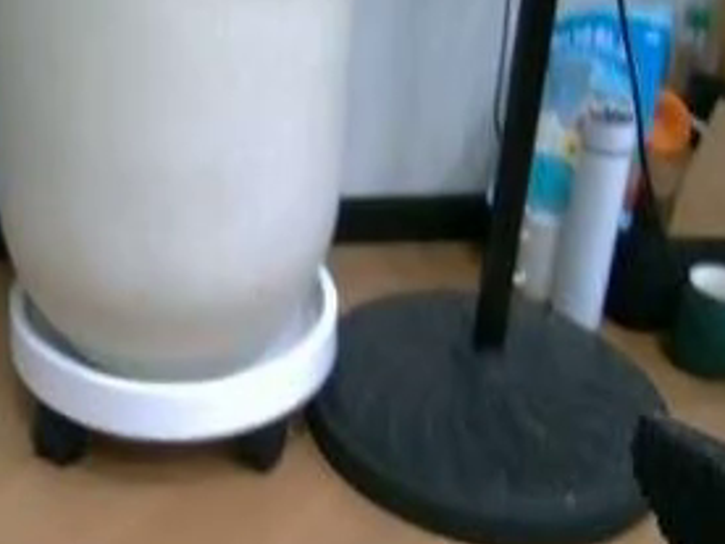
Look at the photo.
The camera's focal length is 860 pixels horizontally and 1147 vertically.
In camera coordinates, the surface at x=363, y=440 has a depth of 90.8 cm.
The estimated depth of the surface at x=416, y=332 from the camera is 106.1 cm.
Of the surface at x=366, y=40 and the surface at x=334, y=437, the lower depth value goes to the surface at x=334, y=437.
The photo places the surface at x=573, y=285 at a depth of 122.3 cm.
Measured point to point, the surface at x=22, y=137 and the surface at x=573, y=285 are 75.2 cm apart.
